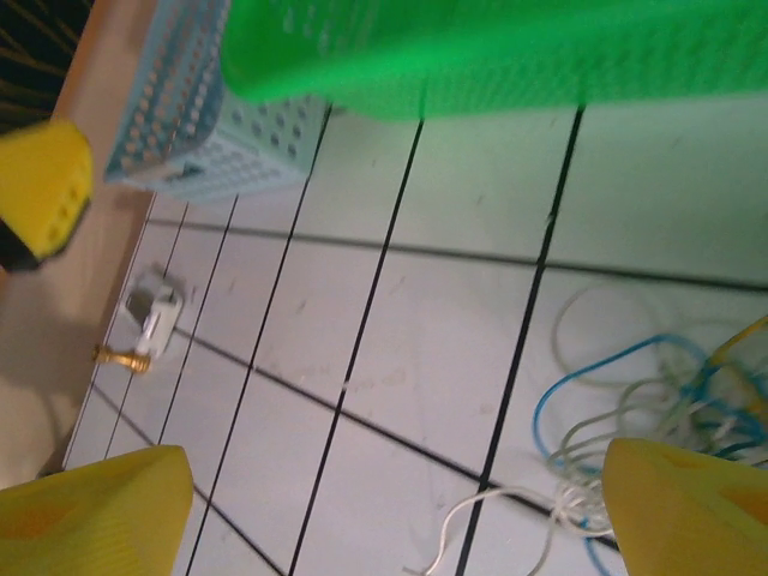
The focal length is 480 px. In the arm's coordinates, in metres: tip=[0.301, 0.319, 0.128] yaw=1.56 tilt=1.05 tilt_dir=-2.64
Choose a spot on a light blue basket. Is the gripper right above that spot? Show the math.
Light blue basket: pixel (190, 143)
Spot straight below the gripper: (604, 475)
Gap right in the picture ≈ -0.189 m
Gap up in the picture ≈ 0.204 m
Picture right, in the arm's axes = (cos(yaw), sin(yaw)) = (cos(1.56), sin(1.56)) = (0.011, 1.000)
Picture up, in the arm's axes = (-sin(yaw), cos(yaw)) = (-1.000, 0.011)
Move = gap right * picture right + gap up * picture up = -0.189 * (0.011, 1.000) + 0.204 * (-1.000, 0.011) = (-0.206, -0.187) m
Target = tip + move = (0.301, 0.319) + (-0.206, -0.187) = (0.095, 0.132) m
Length of the move = sqrt((-0.206)^2 + (-0.187)^2) = 0.278 m
Lined up (within 0.02 m)? 0.278 >= 0.02, so no
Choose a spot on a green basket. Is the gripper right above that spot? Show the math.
Green basket: pixel (388, 59)
Spot straight below the gripper: (604, 475)
Gap right in the picture ≈ -0.014 m
Gap up in the picture ≈ 0.137 m
Picture right, in the arm's axes = (cos(yaw), sin(yaw)) = (cos(1.56), sin(1.56)) = (0.011, 1.000)
Picture up, in the arm's axes = (-sin(yaw), cos(yaw)) = (-1.000, 0.011)
Move = gap right * picture right + gap up * picture up = -0.014 * (0.011, 1.000) + 0.137 * (-1.000, 0.011) = (-0.137, -0.012) m
Target = tip + move = (0.301, 0.319) + (-0.137, -0.012) = (0.164, 0.307) m
Length of the move = sqrt((-0.137)^2 + (-0.012)^2) = 0.138 m
Lined up (within 0.02 m)? 0.138 >= 0.02, so no
